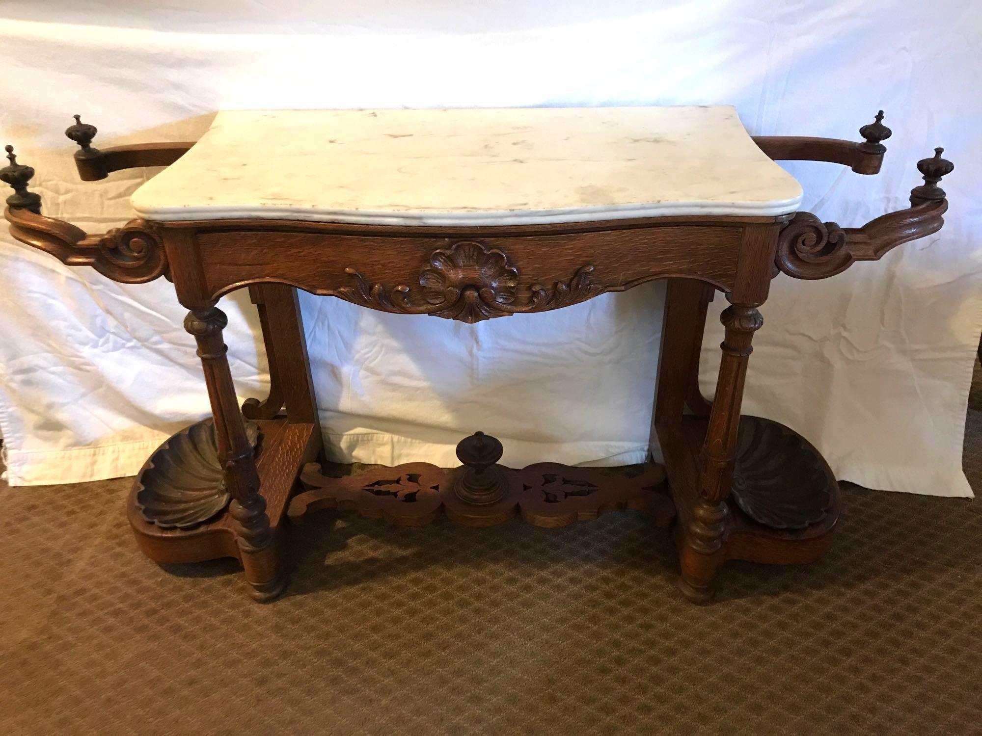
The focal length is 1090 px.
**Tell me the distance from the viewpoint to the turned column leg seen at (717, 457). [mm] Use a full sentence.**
The range from the camera to the turned column leg seen at (717, 457) is 1956 millimeters.

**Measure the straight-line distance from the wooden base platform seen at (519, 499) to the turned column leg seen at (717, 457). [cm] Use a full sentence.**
The wooden base platform seen at (519, 499) and the turned column leg seen at (717, 457) sit about 42.3 centimeters from each other.

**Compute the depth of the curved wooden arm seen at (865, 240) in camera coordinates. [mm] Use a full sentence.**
The range from the camera to the curved wooden arm seen at (865, 240) is 1743 millimeters.

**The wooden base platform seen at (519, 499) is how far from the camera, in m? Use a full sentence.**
Seen from the camera, the wooden base platform seen at (519, 499) lies at a depth of 2.175 meters.

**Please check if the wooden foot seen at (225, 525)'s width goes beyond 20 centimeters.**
Yep.

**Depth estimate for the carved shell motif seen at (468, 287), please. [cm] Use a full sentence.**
Relative to the camera, the carved shell motif seen at (468, 287) sits at a depth of 171.5 centimeters.

